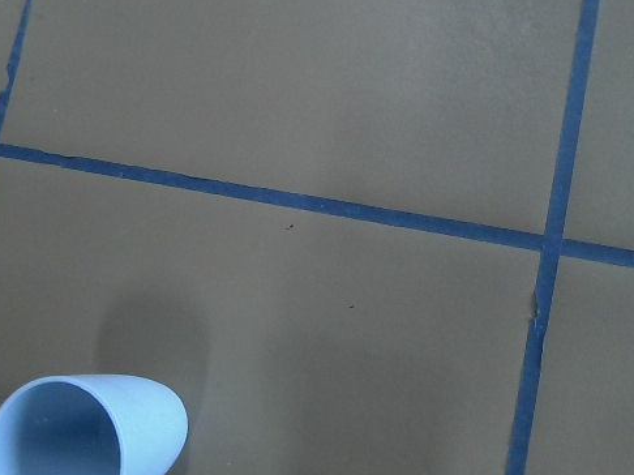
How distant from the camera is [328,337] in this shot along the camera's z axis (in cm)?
37.7

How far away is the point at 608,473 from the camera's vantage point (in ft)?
1.111

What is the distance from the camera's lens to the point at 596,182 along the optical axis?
35.8cm

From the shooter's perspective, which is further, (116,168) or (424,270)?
(116,168)

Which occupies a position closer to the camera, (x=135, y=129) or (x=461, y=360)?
(x=461, y=360)

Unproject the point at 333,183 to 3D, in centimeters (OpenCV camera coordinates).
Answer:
(1.0, -3.5, 38.8)

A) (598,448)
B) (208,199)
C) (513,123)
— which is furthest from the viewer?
(208,199)

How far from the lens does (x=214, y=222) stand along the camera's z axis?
1.313 ft

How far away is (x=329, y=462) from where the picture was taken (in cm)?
36.7

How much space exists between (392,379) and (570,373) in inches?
3.95

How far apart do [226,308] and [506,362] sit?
0.174 meters

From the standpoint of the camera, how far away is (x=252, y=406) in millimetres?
380

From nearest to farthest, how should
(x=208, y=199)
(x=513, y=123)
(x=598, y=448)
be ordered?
(x=598, y=448) < (x=513, y=123) < (x=208, y=199)

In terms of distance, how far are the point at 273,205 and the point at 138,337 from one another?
12.5cm

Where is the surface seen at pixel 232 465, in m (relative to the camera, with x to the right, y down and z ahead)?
(-0.052, 0.141, 0.378)

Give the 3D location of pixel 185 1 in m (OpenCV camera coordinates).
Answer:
(-0.095, -0.170, 0.426)

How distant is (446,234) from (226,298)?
0.478 ft

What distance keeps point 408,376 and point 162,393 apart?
148 mm

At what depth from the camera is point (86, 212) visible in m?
0.420

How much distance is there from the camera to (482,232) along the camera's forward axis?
1.203 ft

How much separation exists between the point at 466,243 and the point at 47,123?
0.309 metres

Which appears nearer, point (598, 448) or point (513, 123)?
point (598, 448)

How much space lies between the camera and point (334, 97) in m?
0.396
